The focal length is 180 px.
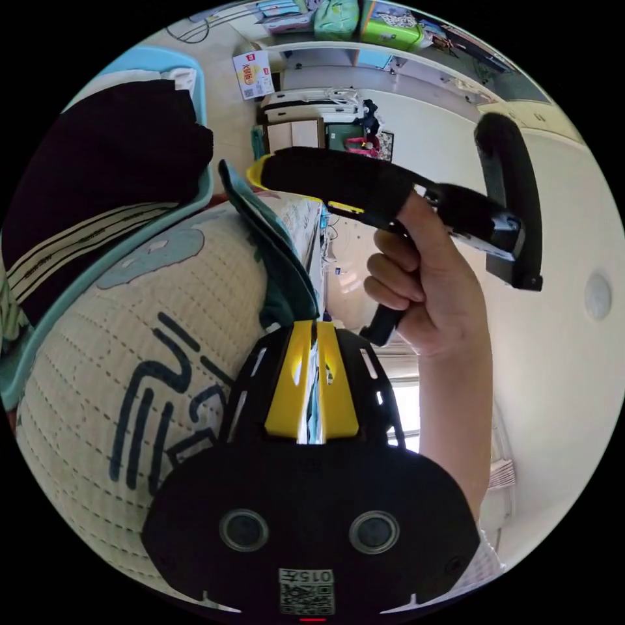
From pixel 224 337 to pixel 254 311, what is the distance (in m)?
0.038

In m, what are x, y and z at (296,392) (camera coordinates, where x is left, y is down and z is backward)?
(0.008, 0.032, -0.075)

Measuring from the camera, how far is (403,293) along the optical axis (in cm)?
12.6

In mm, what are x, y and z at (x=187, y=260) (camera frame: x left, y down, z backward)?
(73, -34, -87)

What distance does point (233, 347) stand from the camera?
0.096 m

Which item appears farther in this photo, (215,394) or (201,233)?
(201,233)

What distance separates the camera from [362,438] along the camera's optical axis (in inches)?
2.28

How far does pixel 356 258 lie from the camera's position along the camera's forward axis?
197.2cm

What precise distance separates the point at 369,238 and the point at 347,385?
6.765 feet

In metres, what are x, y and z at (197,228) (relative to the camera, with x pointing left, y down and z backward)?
(0.089, -0.069, -0.112)

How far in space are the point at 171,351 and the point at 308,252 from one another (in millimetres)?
495

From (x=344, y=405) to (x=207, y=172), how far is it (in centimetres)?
44.7

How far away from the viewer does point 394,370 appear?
210.9cm

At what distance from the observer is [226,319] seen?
0.097 m

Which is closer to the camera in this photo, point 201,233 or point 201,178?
point 201,233

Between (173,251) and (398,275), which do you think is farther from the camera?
(398,275)

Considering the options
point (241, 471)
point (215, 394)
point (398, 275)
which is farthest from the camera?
point (398, 275)

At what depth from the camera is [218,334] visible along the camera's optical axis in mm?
88

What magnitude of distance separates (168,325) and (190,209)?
0.316 m

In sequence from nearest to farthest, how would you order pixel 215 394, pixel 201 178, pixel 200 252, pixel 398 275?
pixel 215 394, pixel 200 252, pixel 398 275, pixel 201 178

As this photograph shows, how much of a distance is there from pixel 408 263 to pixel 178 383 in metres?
0.148

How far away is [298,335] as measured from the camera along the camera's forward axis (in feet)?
0.363

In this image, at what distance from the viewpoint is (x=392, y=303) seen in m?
0.134
